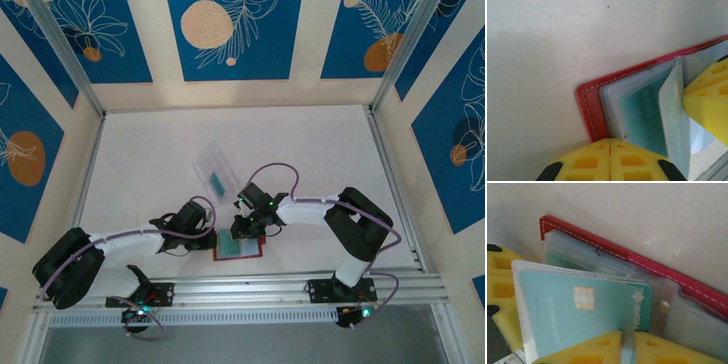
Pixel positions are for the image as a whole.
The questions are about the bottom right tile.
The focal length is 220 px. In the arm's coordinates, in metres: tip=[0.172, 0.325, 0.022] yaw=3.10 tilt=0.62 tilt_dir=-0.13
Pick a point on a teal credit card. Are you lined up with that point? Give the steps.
Teal credit card: at (588, 303)
Where the gripper would land if lowered straight down: (628, 341)
Offset right in the image ≈ -0.014 m
Offset up in the image ≈ 0.019 m
Image right, in the arm's axes = (cos(yaw), sin(yaw)) = (cos(3.10), sin(3.10)) = (-0.999, 0.042)
Image up, in the arm's axes = (-sin(yaw), cos(yaw)) = (-0.042, -0.999)
Move = offset right · image right + offset up · image up = -0.014 · (-0.999, 0.042) + 0.019 · (-0.042, -0.999) = (0.013, -0.020) m
New position = tip + move = (0.172, 0.325) + (0.013, -0.020) = (0.185, 0.305) m
Distance to move = √(0.013² + (-0.020)²) = 0.024 m
Lined up (within 0.02 m)? 0.024 ≥ 0.02, so no
